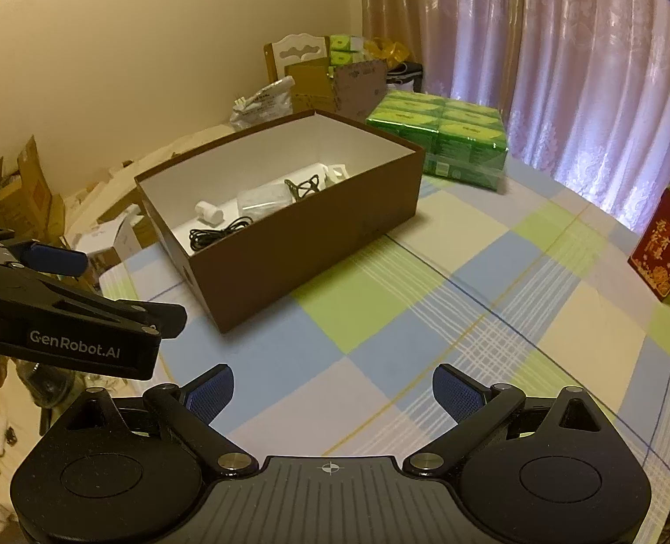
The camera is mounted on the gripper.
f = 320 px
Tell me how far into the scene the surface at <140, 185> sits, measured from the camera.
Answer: 39 centimeters
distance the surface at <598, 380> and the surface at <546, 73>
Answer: 145 centimeters
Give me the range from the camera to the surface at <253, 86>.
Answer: 158 centimeters
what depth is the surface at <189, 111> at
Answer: 144 centimeters
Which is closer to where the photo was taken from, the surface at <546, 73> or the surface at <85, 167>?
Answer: the surface at <546, 73>
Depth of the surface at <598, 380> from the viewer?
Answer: 27 centimeters
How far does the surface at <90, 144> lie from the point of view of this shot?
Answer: 117 centimeters
